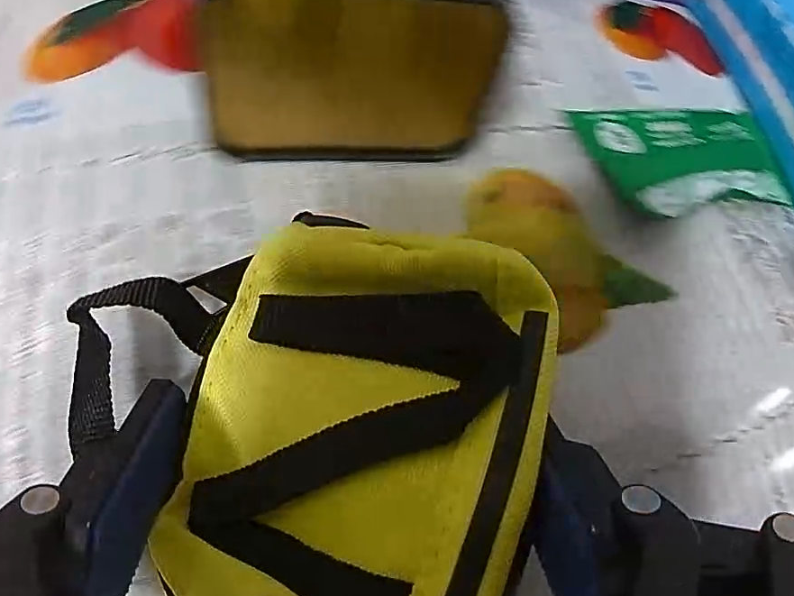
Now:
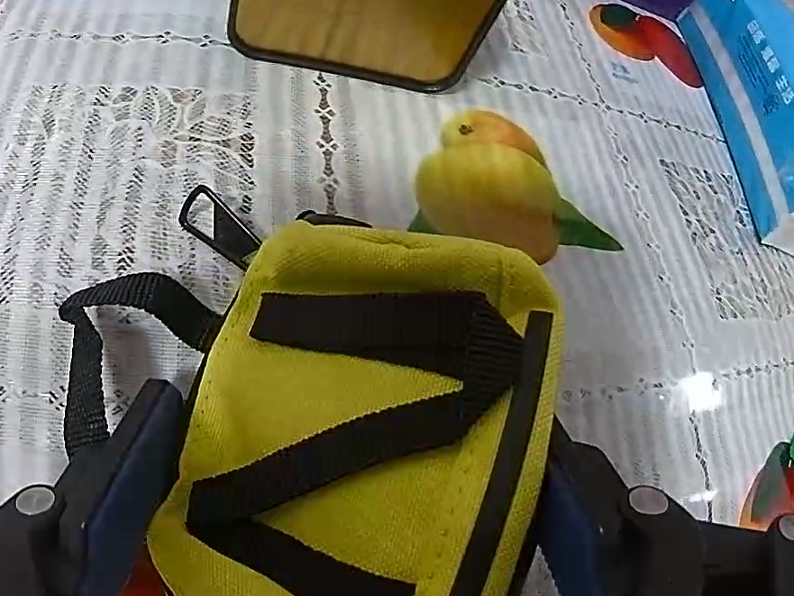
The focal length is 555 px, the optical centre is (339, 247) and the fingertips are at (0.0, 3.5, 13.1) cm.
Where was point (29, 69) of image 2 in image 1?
[5, 217]
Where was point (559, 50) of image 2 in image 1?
[571, 71]
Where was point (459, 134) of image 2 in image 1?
[483, 205]
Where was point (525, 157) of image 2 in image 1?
[561, 214]
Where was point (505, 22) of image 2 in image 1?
[509, 57]
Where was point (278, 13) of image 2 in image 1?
[260, 105]
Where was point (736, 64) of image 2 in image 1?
[759, 45]
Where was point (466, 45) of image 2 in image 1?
[474, 98]
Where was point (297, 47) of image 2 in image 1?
[289, 139]
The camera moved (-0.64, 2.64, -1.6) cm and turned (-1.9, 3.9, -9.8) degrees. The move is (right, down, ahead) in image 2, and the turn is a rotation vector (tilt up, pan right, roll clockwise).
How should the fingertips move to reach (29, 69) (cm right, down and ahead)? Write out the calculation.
Same point in image 1: (5, 217)
Lens distortion: too large to triangulate
Depth: about 15.5 cm
Right of the camera: about -10.2 cm
Down from the camera: about -5.8 cm
Offset = (right, down, depth) - fingertips = (-10.2, -5.8, 15.5) - (0.0, 3.5, 13.1) = (-10.2, -9.3, 2.4) cm
Between the fingers? no
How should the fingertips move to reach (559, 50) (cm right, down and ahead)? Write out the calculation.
Same point in image 1: (571, 71)
Lens distortion: too large to triangulate
Depth: about 22.4 cm
Right of the camera: about 9.9 cm
Down from the camera: about -8.9 cm
Offset = (right, down, depth) - fingertips = (9.9, -8.9, 22.4) - (0.0, 3.5, 13.1) = (9.9, -12.4, 9.3) cm
Between the fingers? no
